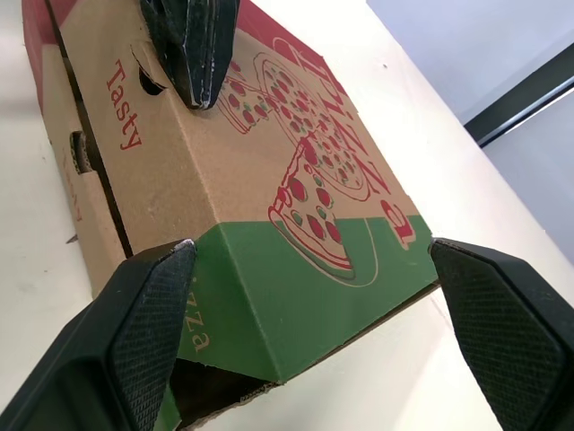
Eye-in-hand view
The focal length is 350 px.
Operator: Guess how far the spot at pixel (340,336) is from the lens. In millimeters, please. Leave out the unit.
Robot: 113
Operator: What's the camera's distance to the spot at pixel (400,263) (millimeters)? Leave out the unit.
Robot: 185
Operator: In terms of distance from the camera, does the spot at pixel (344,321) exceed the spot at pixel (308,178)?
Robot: No
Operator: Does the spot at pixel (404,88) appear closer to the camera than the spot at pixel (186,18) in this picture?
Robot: No
